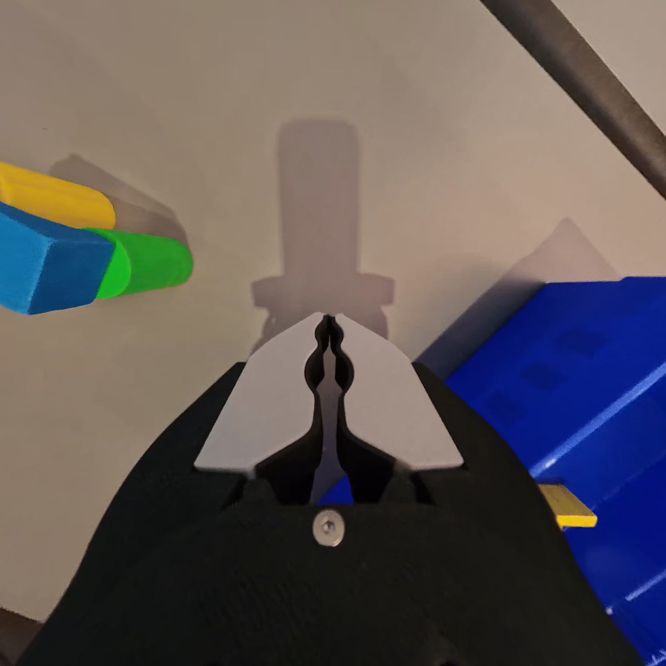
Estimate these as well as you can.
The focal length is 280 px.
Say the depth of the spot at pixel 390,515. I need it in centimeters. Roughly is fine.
5 cm
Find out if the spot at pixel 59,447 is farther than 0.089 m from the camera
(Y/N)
Y
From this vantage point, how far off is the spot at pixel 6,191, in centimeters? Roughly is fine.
11 cm
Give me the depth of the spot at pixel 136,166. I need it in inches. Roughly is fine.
7 in
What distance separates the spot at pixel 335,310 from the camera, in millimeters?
193 mm
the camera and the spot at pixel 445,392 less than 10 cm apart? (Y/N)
Y
